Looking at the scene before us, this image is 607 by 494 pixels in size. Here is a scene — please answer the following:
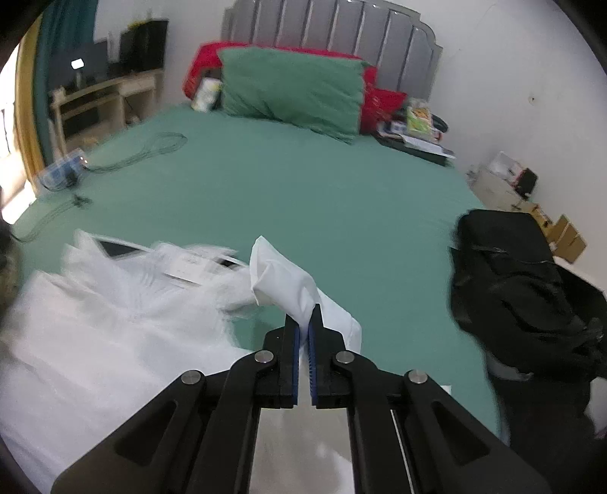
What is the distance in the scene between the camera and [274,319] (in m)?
0.27

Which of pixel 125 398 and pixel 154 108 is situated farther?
pixel 154 108

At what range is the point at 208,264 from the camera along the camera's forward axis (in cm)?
26.4

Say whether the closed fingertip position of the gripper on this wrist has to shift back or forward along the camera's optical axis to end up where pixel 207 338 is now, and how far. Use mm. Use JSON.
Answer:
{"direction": "forward", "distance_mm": 83}

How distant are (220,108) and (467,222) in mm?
1137

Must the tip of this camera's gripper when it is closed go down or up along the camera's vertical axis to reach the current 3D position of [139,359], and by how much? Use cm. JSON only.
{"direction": "down", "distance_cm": 7.0}

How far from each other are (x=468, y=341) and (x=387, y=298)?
0.16 metres

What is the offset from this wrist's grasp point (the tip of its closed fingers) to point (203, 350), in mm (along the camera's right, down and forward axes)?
(-97, 61, 73)

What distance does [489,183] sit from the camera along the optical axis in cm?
128.0

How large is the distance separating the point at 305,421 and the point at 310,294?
153mm

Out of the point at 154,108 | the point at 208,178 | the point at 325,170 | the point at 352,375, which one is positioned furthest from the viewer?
the point at 154,108

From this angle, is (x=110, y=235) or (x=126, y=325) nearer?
(x=126, y=325)

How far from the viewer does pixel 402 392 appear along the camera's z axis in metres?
0.06

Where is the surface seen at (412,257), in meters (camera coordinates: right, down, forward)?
(0.199, 0.010, 0.387)

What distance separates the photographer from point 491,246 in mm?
317

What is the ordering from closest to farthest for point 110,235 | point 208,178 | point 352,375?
point 352,375, point 110,235, point 208,178

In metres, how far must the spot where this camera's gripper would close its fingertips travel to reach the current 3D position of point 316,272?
0.20

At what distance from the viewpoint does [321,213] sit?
433 millimetres

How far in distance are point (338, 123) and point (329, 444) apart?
922 millimetres

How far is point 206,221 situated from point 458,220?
50.3cm

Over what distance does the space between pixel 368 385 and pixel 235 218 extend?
14.37 inches

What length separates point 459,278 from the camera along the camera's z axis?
336 mm

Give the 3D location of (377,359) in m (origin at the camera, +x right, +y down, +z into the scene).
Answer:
(0.091, 0.128, 0.247)

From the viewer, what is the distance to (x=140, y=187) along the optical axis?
416 millimetres

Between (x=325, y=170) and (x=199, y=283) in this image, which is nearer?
(x=199, y=283)

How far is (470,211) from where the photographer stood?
40.2cm

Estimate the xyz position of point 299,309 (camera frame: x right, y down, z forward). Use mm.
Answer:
(-1, 27, 108)
